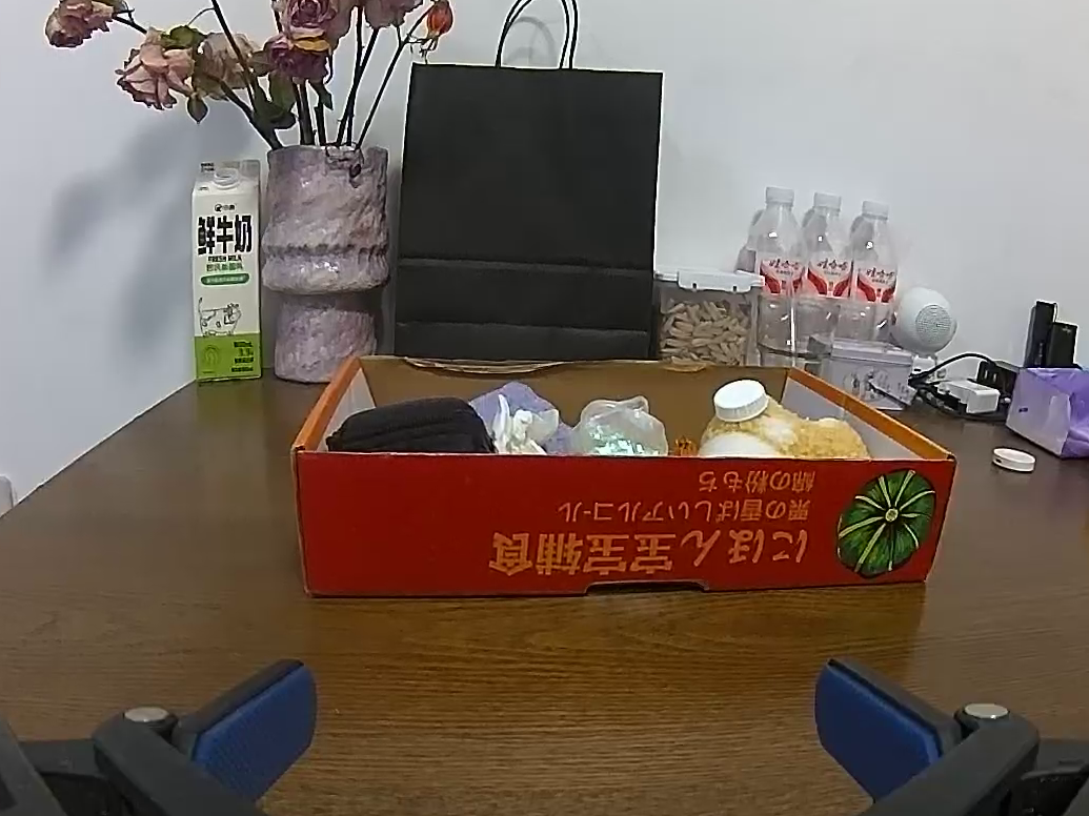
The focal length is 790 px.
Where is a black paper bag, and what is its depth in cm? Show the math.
Pixel: (532, 211)
Endpoints: (398, 210), (655, 219)
Size in the image = √((655 − 398)² + (219 − 210)²) = 257 px
Real size ≈ 25.6 cm
Distance from the camera = focal length × real size ÷ size in the image = 790 × 25.6 ÷ 257 = 78.7 cm
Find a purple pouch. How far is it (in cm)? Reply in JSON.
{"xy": [1064, 406], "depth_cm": 66.9}
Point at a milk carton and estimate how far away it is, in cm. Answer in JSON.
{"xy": [227, 274], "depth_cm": 75.3}
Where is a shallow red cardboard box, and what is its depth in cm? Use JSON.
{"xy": [622, 522], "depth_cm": 36.1}
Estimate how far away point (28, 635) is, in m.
0.297
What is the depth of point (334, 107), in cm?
73.2
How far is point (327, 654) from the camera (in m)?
0.315
